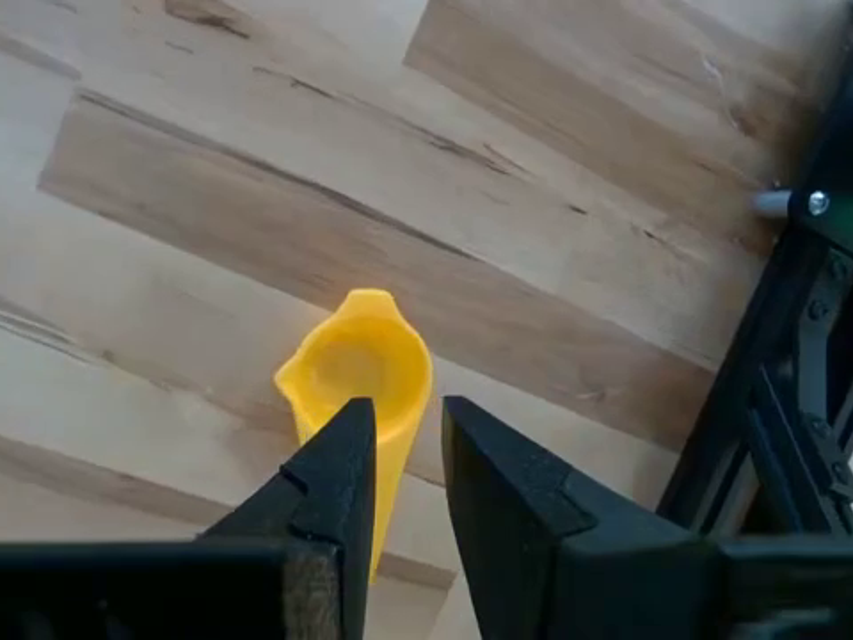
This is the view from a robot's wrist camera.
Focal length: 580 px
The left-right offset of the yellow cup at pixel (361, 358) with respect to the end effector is 9 mm to the left.
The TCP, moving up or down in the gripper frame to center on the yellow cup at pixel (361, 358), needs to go 35 mm down.
